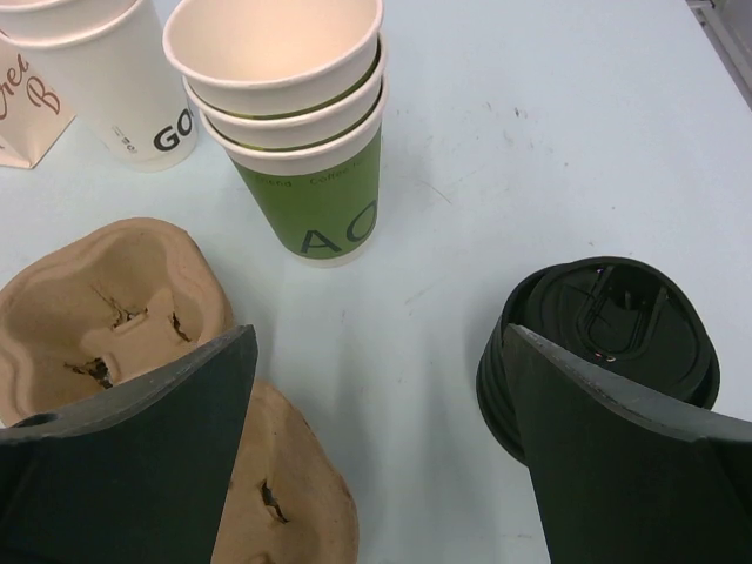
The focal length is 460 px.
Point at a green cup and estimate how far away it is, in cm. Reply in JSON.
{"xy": [314, 193], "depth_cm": 21.7}
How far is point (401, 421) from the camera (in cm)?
23.5
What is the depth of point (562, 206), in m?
0.298
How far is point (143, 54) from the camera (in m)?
0.272
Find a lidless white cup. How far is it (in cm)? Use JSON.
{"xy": [254, 58], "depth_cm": 22.2}
